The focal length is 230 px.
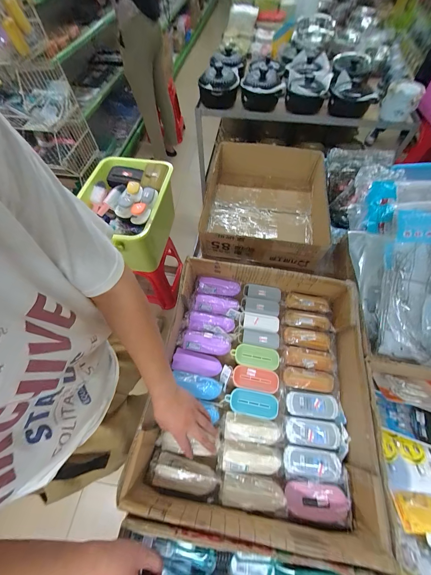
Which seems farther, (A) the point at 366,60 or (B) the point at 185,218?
(B) the point at 185,218

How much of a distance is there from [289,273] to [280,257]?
12.4 cm

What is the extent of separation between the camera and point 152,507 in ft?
1.400

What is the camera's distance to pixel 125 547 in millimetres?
377

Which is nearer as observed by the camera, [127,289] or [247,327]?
[127,289]

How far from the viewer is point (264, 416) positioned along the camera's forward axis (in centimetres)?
57.5

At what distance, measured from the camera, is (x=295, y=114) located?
1.228 m

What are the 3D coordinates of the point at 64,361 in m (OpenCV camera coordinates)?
(-0.187, 0.092, 0.281)

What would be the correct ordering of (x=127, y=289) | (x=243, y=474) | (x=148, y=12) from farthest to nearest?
(x=148, y=12) > (x=243, y=474) > (x=127, y=289)

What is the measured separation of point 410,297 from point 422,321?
60 millimetres

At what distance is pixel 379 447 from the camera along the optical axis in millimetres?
476

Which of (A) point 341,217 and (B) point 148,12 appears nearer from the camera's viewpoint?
(A) point 341,217

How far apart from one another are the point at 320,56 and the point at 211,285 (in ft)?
4.938

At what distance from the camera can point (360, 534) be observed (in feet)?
1.476

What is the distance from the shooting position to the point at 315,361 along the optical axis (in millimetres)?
628

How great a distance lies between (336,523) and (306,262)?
65.2 cm

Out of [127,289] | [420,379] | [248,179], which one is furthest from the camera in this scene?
[248,179]

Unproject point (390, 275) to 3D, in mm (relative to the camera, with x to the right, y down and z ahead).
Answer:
(441, -30, 577)

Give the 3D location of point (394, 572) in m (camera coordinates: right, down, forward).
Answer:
(0.300, 0.478, 0.382)

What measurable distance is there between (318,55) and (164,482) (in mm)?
1972

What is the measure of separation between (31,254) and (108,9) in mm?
2506

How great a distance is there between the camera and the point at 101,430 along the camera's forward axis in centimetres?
43.4

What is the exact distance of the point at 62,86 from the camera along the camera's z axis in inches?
59.06
